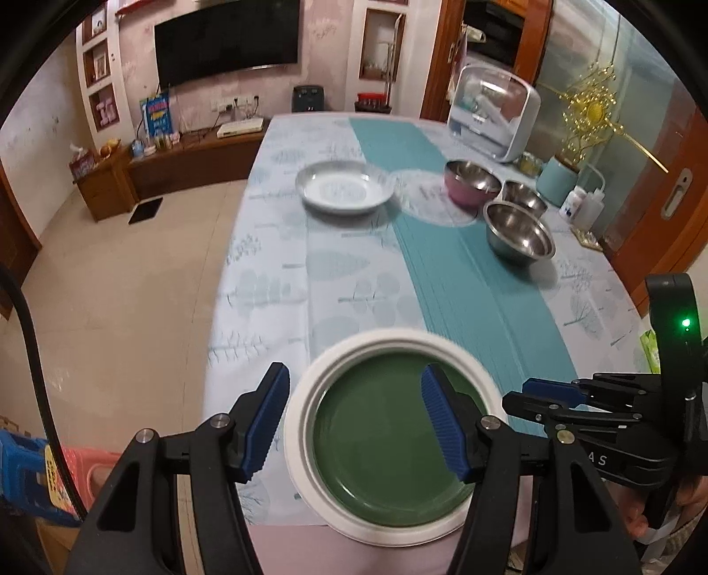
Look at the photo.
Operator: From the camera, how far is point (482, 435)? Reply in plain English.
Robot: Point (482, 435) lies at roughly 7.0 cm from the camera.
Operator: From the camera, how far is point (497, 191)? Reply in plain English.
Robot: Point (497, 191) lies at roughly 43.3 cm from the camera.
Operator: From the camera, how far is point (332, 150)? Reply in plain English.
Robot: Point (332, 150) lies at roughly 58.5 cm from the camera.
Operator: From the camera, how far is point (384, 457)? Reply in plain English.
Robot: Point (384, 457) lies at roughly 21.8 cm from the camera.
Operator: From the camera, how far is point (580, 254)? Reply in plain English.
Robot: Point (580, 254) lies at roughly 46.5 cm from the camera.
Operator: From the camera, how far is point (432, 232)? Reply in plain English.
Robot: Point (432, 232) lies at roughly 42.9 cm from the camera.
